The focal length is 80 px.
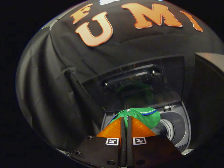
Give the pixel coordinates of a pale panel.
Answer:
[222, 65]

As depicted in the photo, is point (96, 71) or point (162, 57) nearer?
point (162, 57)

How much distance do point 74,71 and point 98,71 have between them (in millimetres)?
236

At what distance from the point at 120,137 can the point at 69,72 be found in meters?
0.713

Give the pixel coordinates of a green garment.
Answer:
[146,115]

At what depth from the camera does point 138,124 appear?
0.319ft

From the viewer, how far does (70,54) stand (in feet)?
1.869

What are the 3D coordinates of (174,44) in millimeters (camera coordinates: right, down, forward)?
(404, -328, 304)

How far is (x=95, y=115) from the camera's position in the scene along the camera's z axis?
2.481 feet

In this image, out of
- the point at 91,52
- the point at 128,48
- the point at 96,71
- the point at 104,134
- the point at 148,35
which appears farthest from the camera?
the point at 96,71

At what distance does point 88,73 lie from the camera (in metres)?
0.696

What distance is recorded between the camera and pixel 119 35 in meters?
0.410

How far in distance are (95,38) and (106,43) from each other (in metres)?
0.104

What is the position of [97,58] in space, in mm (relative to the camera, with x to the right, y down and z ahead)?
(-122, -236, 586)

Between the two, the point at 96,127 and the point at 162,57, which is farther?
the point at 96,127

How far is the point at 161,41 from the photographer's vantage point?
33.6cm

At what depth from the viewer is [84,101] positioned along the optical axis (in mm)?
717

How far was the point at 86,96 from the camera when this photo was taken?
0.728 m

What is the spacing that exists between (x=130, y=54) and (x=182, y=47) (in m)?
0.419

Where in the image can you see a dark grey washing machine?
[182,130]
